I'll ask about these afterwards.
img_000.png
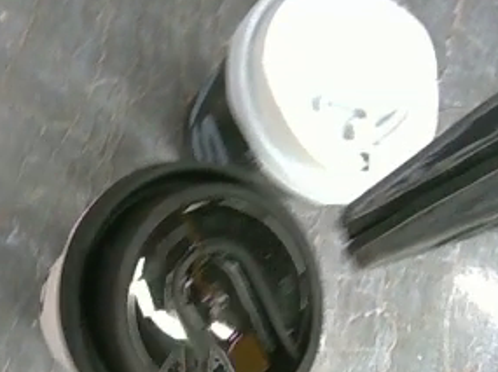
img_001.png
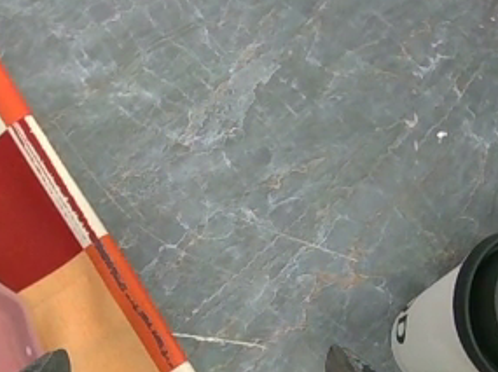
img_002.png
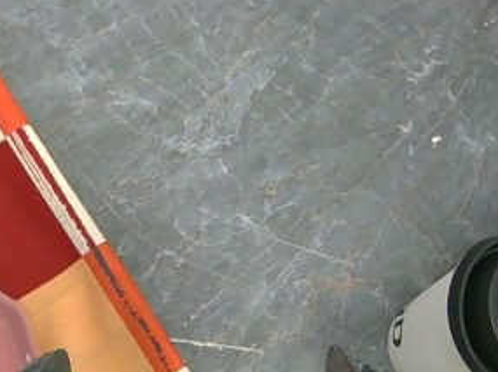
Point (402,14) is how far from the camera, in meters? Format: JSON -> {"value_m": 0.562}
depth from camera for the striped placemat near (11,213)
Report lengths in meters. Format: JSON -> {"value_m": 0.427}
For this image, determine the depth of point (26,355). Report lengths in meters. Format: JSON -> {"value_m": 0.382}
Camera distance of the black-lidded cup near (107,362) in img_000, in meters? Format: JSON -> {"value_m": 0.186}
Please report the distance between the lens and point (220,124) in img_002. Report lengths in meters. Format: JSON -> {"value_m": 0.490}
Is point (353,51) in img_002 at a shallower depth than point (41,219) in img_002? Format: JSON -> {"value": false}
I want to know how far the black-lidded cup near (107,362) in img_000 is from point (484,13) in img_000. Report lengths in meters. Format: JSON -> {"value_m": 0.365}
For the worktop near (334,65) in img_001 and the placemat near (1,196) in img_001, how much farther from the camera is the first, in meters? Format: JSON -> {"value_m": 0.098}
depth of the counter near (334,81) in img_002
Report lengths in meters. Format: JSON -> {"value_m": 0.525}
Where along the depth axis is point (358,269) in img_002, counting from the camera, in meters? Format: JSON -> {"value_m": 0.472}
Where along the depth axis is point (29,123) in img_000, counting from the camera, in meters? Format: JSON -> {"value_m": 0.308}
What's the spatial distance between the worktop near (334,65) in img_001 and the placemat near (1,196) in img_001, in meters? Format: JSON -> {"value_m": 0.257}
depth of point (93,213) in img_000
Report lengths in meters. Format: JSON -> {"value_m": 0.197}
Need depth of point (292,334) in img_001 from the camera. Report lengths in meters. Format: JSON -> {"value_m": 0.439}
